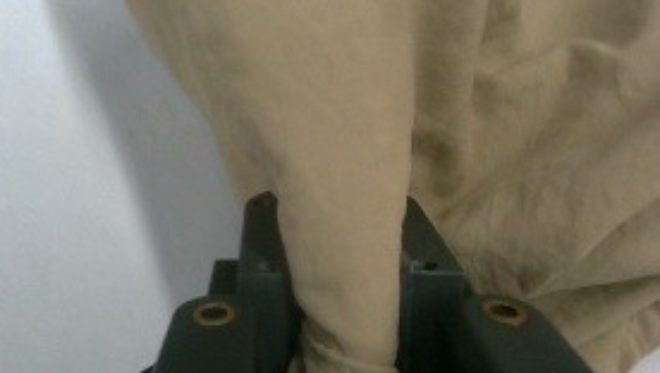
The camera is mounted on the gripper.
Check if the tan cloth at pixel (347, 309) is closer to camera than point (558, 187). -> Yes
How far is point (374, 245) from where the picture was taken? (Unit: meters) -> Maybe 0.077 meters.
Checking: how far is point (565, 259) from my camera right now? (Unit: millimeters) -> 102 millimeters.
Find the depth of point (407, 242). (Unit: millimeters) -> Looks like 83 millimeters.
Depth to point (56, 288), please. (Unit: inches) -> Somewhere near 4.5 inches.
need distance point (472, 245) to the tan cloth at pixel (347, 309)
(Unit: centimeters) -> I'd say 4.3 centimeters.
